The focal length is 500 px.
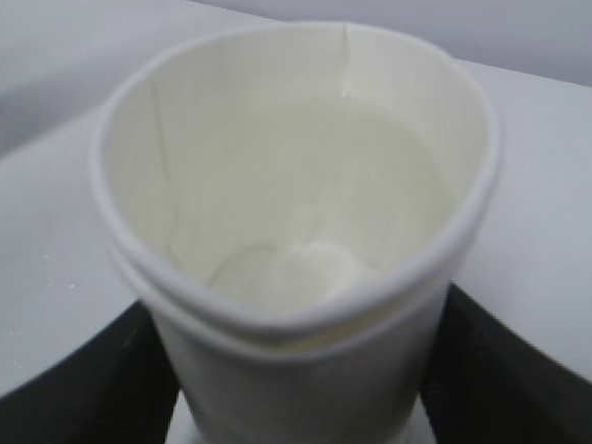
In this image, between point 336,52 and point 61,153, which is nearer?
point 336,52

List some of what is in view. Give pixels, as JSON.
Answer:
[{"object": "cup", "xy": [302, 364]}]

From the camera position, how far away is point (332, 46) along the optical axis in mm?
104

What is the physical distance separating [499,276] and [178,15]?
0.319 metres

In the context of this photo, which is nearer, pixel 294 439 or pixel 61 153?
pixel 294 439

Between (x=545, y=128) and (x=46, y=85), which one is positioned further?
(x=46, y=85)

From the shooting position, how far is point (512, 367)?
80 mm

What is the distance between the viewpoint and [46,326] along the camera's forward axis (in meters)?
0.165

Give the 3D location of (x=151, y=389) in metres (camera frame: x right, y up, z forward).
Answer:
(-0.027, -0.031, 0.096)

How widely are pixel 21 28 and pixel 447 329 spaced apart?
402mm

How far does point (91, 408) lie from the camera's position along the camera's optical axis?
0.231 feet

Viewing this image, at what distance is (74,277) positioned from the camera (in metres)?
0.180

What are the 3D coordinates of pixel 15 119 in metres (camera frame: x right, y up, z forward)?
(-0.149, 0.055, 0.270)

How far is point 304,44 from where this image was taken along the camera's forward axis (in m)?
0.104

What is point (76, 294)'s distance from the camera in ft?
0.572

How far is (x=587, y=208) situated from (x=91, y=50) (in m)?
0.309

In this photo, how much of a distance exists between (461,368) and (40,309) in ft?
0.453

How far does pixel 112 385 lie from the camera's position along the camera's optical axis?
0.253ft
